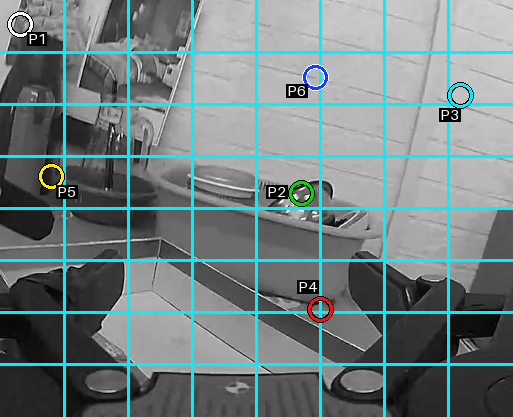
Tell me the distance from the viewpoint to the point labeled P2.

55.5 cm

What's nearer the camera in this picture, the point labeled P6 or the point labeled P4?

The point labeled P4

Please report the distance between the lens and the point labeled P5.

77.1 cm

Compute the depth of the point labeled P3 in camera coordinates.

73.9 cm

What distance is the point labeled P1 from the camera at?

75.5 cm

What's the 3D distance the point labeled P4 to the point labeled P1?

79.5 cm

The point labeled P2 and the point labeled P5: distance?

50.2 cm

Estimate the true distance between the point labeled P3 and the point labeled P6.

28.3 cm

